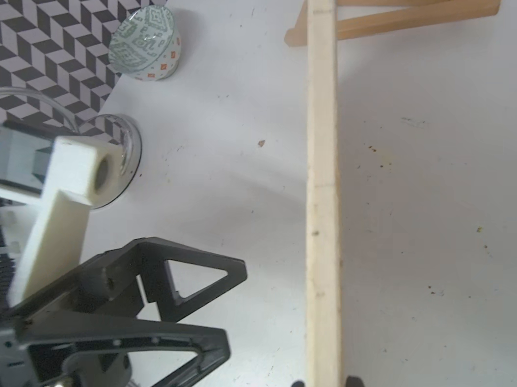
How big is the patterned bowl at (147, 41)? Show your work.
Physical size ≈ 12.0 cm
Edges: (144, 7), (144, 80)
Size in pixels = 80 - 7 = 73 px
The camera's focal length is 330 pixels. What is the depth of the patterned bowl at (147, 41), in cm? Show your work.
Distance = focal length · physical size / size in pixels = 330 · 12.0 / 73 = 54.2 cm
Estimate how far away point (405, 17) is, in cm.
43.6
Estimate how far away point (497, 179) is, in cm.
35.6
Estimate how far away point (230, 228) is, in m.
0.42
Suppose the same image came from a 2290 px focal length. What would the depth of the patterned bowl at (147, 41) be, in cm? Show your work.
Distance = focal length · physical size / size in pixels = 2290 · 12.0 / 73 = 376.4 cm
